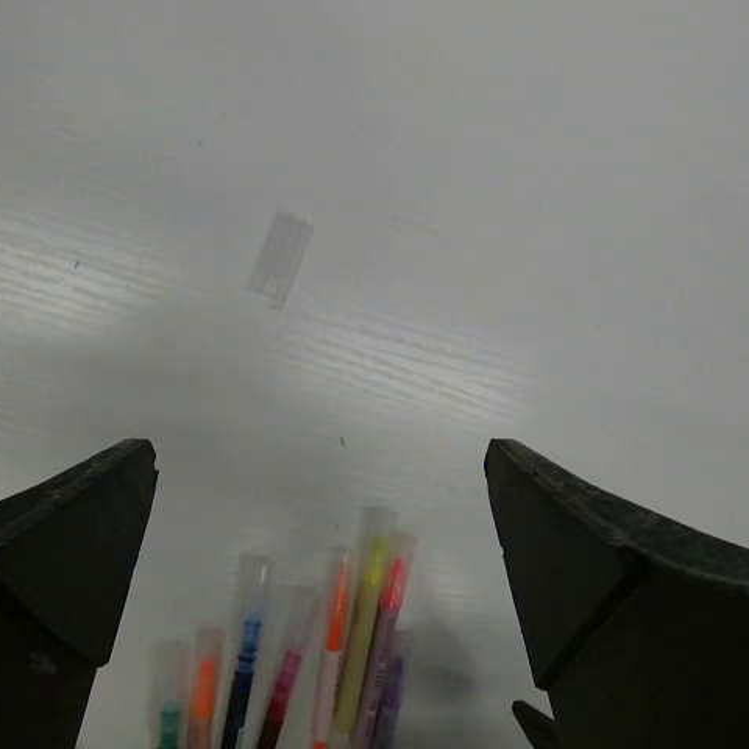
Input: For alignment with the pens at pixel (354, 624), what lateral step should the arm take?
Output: About 0.012 meters right.
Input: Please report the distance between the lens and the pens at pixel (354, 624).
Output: Roughly 0.315 meters from the viewpoint.
